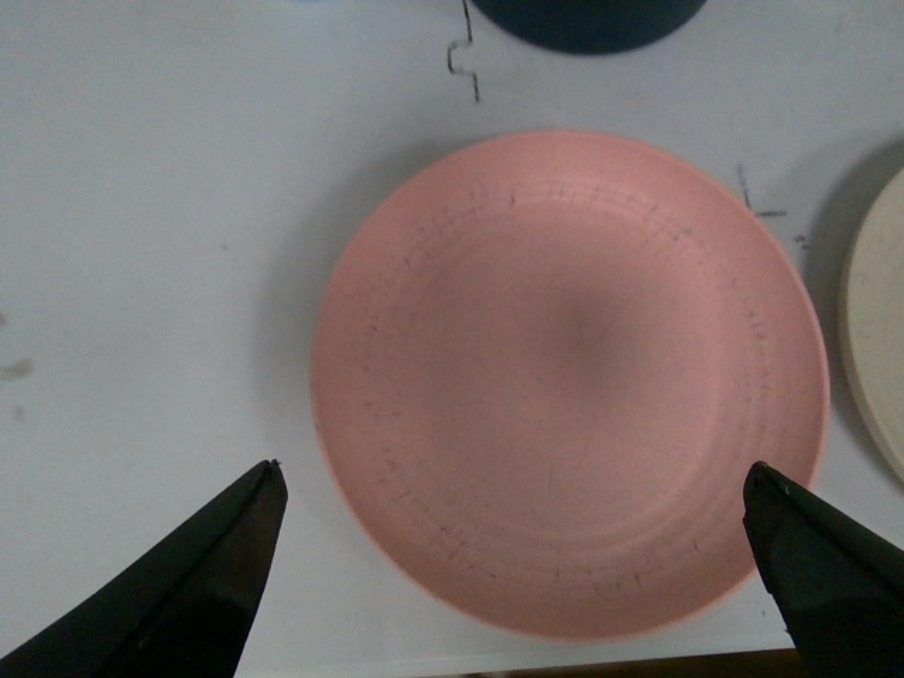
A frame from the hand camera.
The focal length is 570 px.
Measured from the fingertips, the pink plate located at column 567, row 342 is 18 cm away.
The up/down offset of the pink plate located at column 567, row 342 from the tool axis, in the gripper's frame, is 7 cm down.
